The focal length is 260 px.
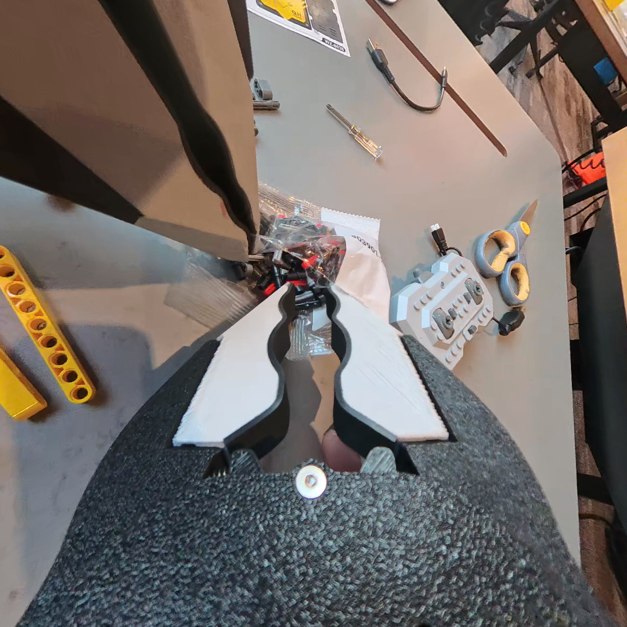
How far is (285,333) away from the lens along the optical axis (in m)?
0.10

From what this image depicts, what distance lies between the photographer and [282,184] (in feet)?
0.61

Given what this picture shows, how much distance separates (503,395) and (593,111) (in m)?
5.62

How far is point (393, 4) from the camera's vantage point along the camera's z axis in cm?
32.2

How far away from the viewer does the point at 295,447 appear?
14.8 cm

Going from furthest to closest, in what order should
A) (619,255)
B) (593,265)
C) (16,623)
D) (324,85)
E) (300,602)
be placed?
(593,265)
(619,255)
(324,85)
(16,623)
(300,602)

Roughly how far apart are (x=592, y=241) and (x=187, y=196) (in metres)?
0.59

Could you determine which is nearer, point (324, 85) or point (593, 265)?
point (324, 85)

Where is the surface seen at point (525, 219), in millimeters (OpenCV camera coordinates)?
(272, -120, 337)

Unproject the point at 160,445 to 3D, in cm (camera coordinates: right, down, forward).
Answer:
(-3.6, 3.1, 6.2)

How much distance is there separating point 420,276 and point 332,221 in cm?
7.7

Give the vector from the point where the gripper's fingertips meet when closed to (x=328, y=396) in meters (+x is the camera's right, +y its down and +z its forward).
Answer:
(0.010, 0.066, 0.012)

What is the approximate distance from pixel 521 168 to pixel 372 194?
12.77 inches

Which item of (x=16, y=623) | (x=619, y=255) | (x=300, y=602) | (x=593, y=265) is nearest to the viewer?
(x=300, y=602)

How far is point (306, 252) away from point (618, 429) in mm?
394

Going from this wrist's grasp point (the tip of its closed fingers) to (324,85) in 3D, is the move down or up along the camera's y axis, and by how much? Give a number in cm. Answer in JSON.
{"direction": "up", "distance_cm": 18.5}

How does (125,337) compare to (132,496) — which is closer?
(132,496)

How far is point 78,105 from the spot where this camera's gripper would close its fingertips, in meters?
0.12

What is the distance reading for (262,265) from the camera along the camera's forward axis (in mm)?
145

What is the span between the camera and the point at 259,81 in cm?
18.7

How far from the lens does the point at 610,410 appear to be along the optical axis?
298 millimetres

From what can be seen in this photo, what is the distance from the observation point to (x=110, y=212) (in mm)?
61

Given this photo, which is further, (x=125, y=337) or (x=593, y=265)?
(x=593, y=265)

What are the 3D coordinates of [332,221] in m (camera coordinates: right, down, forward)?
(0.012, -0.060, 0.170)

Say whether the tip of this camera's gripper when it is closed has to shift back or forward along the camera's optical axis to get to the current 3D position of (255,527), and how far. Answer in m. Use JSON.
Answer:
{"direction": "back", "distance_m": 0.107}

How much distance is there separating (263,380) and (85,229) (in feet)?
0.40

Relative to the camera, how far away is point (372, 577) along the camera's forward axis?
0.132ft
